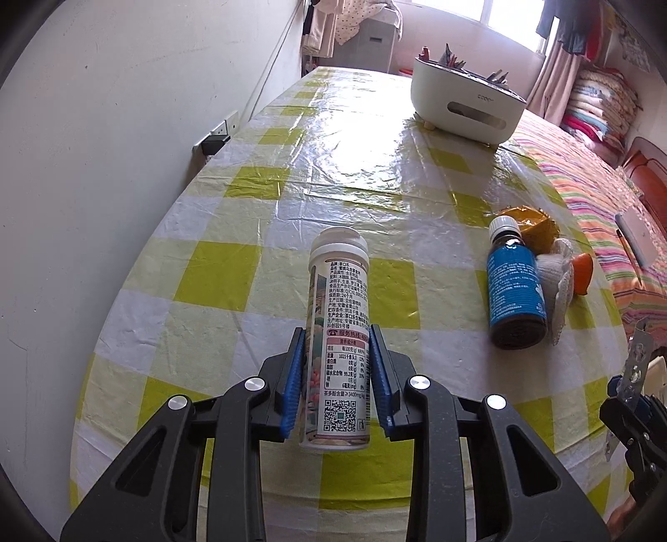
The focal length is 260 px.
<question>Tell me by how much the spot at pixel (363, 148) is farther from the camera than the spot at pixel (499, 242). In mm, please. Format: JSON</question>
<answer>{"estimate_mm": 123}</answer>
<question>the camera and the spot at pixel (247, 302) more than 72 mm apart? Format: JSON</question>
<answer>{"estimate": true}</answer>
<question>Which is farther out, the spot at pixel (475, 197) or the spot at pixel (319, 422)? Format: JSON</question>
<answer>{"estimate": "spot at pixel (475, 197)"}</answer>
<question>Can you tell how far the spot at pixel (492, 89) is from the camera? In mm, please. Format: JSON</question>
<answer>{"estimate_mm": 265}</answer>
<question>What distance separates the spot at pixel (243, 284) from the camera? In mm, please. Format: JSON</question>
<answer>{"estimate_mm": 169}</answer>
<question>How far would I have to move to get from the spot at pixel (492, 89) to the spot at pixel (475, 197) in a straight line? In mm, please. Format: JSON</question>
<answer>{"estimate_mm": 215}</answer>
